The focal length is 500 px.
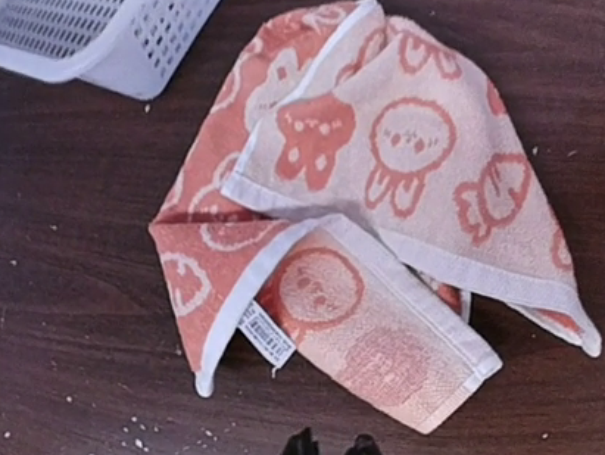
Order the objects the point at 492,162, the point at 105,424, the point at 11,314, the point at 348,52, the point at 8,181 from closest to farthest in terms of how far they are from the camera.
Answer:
the point at 492,162
the point at 348,52
the point at 105,424
the point at 11,314
the point at 8,181

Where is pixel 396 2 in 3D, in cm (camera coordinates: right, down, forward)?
(6.5, -15.6, 31.8)

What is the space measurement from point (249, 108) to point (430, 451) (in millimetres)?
232

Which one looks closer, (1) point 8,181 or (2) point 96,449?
(2) point 96,449

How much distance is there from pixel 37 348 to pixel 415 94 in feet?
0.99

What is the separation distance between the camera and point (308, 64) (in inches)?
11.63

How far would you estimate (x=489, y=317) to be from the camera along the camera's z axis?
25.2 centimetres

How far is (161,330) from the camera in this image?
0.977 feet

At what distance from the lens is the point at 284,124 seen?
289 mm

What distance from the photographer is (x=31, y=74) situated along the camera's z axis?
9.76 inches

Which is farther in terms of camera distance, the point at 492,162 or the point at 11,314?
the point at 11,314

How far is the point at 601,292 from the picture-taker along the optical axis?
0.24 meters

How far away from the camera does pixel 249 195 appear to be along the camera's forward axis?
0.29 meters

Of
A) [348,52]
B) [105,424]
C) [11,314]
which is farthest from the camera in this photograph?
[11,314]

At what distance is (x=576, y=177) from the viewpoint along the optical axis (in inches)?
10.14

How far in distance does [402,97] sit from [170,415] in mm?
229

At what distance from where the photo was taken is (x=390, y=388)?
23.3cm

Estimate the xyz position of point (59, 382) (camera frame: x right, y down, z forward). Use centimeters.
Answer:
(-16.7, 10.8, 30.6)

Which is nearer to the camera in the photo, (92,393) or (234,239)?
(234,239)

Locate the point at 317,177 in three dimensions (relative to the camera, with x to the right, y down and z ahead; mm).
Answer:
(9, -29, 290)

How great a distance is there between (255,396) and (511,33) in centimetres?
27.7

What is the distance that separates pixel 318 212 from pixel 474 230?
89 mm

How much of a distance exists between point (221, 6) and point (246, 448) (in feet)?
1.02
